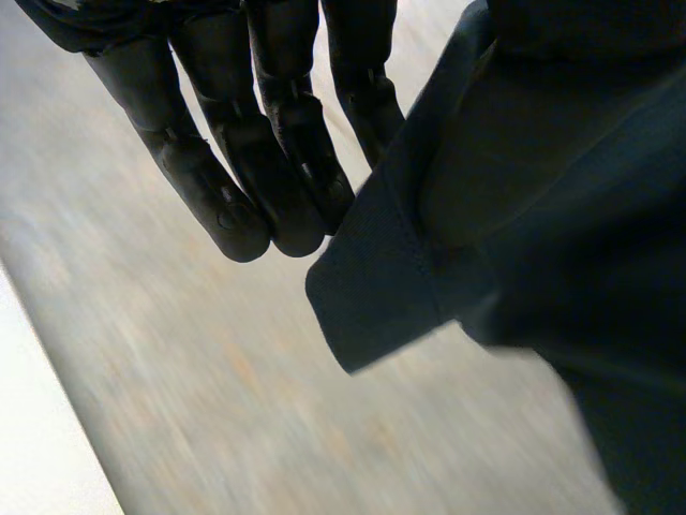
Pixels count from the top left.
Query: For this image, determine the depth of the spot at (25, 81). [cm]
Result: 74.0 cm
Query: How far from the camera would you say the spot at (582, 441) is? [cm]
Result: 50.2 cm
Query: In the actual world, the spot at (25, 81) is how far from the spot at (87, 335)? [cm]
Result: 48.3 cm
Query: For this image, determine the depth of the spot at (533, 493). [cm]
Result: 49.1 cm
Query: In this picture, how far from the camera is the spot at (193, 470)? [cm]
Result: 55.0 cm
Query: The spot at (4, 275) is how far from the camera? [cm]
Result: 65.2 cm
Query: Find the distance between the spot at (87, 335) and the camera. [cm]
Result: 61.9 cm
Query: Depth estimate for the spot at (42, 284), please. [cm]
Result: 64.7 cm
